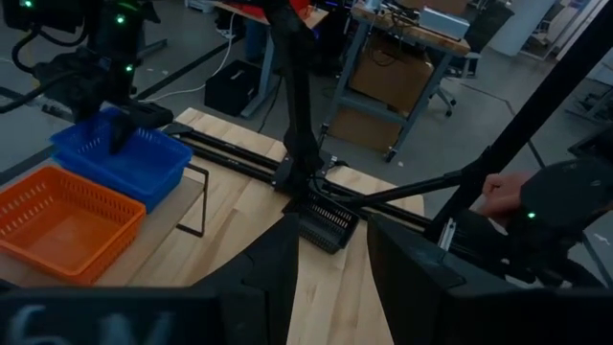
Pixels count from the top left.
Give your best guess for how wide the black basket at <329, 221> is.
0.16 metres.
Tell me the distance between the camera and the orange basket at <71, 221>.
0.42 metres.
